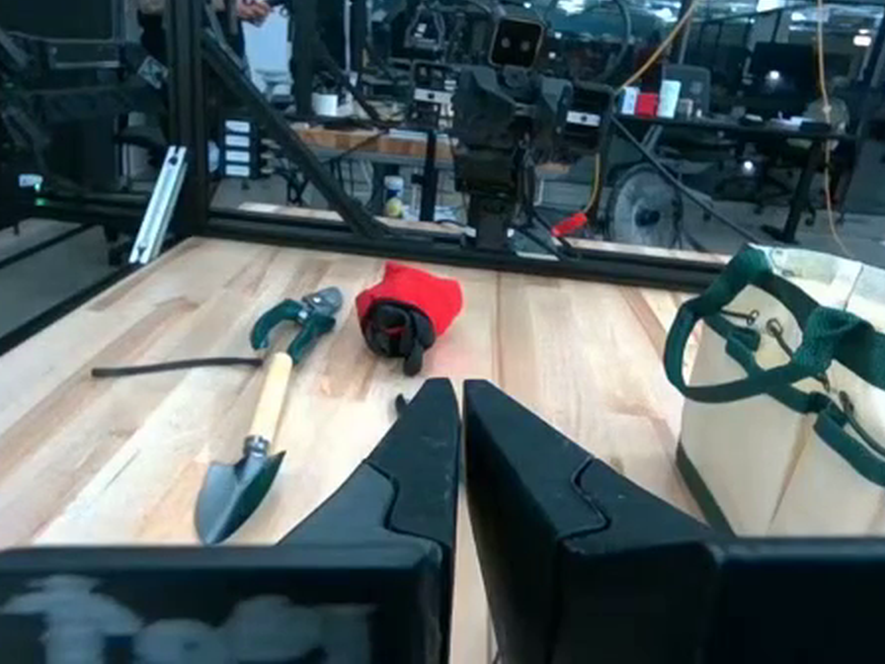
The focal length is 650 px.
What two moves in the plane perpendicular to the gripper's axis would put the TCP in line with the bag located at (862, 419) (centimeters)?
right by 17.2, down by 7.8

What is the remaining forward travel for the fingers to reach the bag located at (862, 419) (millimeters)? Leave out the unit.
130

